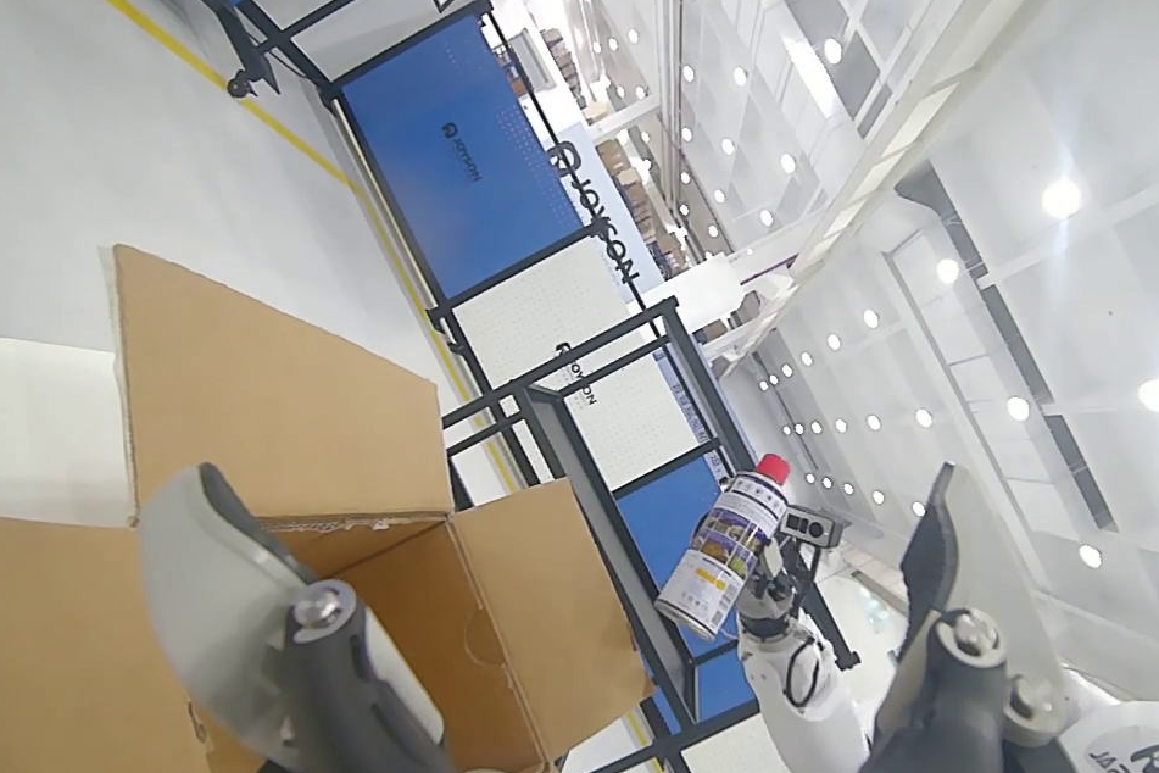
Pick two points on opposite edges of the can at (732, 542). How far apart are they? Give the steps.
Real size ~ 6.1 cm
Endpoints: (701, 524), (758, 557)
Size in the image = sqrt((758 - 701)**2 + (557 - 524)**2) = 66 px
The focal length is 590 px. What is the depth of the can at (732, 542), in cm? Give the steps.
Depth = focal length * real size / size in the image = 590 * 6.1 / 66 = 54.5 cm
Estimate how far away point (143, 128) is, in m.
1.62
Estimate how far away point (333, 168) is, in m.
2.87
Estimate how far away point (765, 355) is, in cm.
731.0
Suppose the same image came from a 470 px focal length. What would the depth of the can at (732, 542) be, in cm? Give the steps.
Depth = focal length * real size / size in the image = 470 * 6.1 / 66 = 43.4 cm
